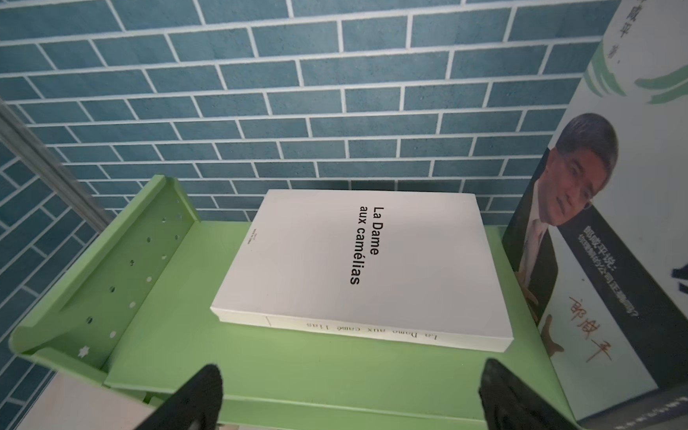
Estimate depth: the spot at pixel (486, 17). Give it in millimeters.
341mm

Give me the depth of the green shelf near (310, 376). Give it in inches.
9.1in

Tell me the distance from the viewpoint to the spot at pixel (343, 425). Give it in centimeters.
32.8cm

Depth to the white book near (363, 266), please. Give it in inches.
10.6in

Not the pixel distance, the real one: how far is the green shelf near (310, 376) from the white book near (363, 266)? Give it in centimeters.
10.4cm

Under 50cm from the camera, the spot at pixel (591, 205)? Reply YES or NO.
YES

